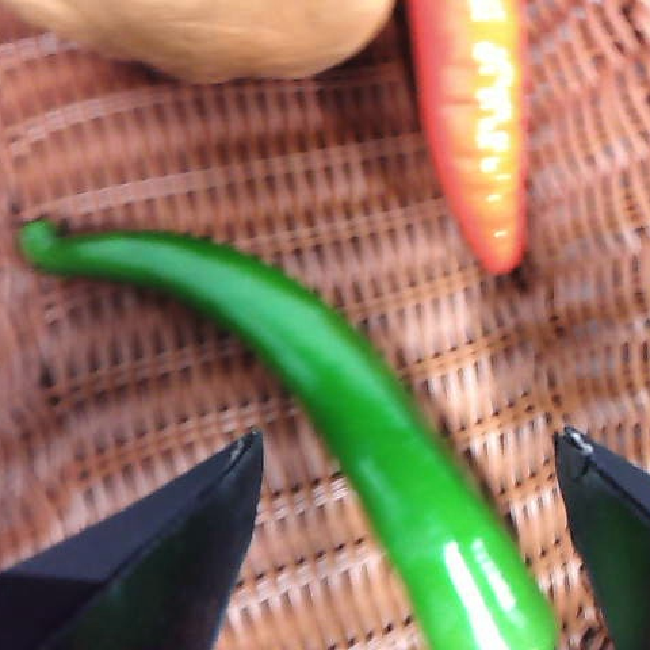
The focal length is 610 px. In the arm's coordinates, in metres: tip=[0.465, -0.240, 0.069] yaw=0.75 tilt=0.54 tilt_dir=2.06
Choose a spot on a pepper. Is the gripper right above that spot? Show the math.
Pepper: pixel (363, 408)
Going straight down, the gripper lands at: (405, 448)
Gap right in the image ≈ -0.009 m
Gap up in the image ≈ 0.010 m
Image right, in the arm's axes = (cos(yaw), sin(yaw)) = (cos(0.75), sin(0.75)) = (0.732, 0.682)
Image up, in the arm's axes = (-sin(yaw), cos(yaw)) = (-0.682, 0.732)
Move = gap right × image right + gap up × image up = -0.009 × (0.732, 0.682) + 0.010 × (-0.682, 0.732) = (-0.013, 0.001) m
New position = tip + move = (0.465, -0.240) + (-0.013, 0.001) = (0.452, -0.239) m
Length of the move = √((-0.013)² + 0.001²) = 0.013 m
Lined up (within 0.02 m)? 0.013 < 0.02, so yes
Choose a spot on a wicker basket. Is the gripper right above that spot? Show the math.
Wicker basket: pixel (607, 310)
Going straight down, the gripper lands at: (405, 448)
Gap right in the image ≈ 0.057 m
Gap up in the image ≈ 0.036 m
Image right, in the arm's axes = (cos(yaw), sin(yaw)) = (cos(0.75), sin(0.75)) = (0.732, 0.682)
Image up, in the arm's axes = (-sin(yaw), cos(yaw)) = (-0.682, 0.732)
Move = gap right × image right + gap up × image up = 0.057 × (0.732, 0.682) + 0.036 × (-0.682, 0.732) = (0.017, 0.065) m
New position = tip + move = (0.465, -0.240) + (0.017, 0.065) = (0.482, -0.175) m
Length of the move = √(0.017² + 0.065²) = 0.067 m
Lined up (within 0.02 m)? 0.067 ≥ 0.02, so no
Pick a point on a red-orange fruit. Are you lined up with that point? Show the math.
Red-orange fruit: pixel (477, 122)
Going straight down, the gripper lands at: (405, 448)
Gap right in the image ≈ 0.019 m
Gap up in the image ≈ 0.082 m
Image right, in the arm's axes = (cos(yaw), sin(yaw)) = (cos(0.75), sin(0.75)) = (0.732, 0.682)
Image up, in the arm's axes = (-sin(yaw), cos(yaw)) = (-0.682, 0.732)
Move = gap right × image right + gap up × image up = 0.019 × (0.732, 0.682) + 0.082 × (-0.682, 0.732) = (-0.042, 0.073) m
New position = tip + move = (0.465, -0.240) + (-0.042, 0.073) = (0.423, -0.167) m
Length of the move = √((-0.042)² + 0.073²) = 0.084 m
Lined up (within 0.02 m)? 0.084 ≥ 0.02, so no
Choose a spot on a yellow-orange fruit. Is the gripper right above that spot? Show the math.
Yellow-orange fruit: pixel (213, 34)
Going straight down, the gripper lands at: (405, 448)
Gap right in the image ≈ -0.045 m
Gap up in the image ≈ 0.093 m
Image right, in the arm's axes = (cos(yaw), sin(yaw)) = (cos(0.75), sin(0.75)) = (0.732, 0.682)
Image up, in the arm's axes = (-sin(yaw), cos(yaw)) = (-0.682, 0.732)
Move = gap right × image right + gap up × image up = -0.045 × (0.732, 0.682) + 0.093 × (-0.682, 0.732) = (-0.096, 0.037) m
New position = tip + move = (0.465, -0.240) + (-0.096, 0.037) = (0.369, -0.203) m
Length of the move = √((-0.096)² + 0.037²) = 0.103 m
Lined up (within 0.02 m)? 0.103 ≥ 0.02, so no
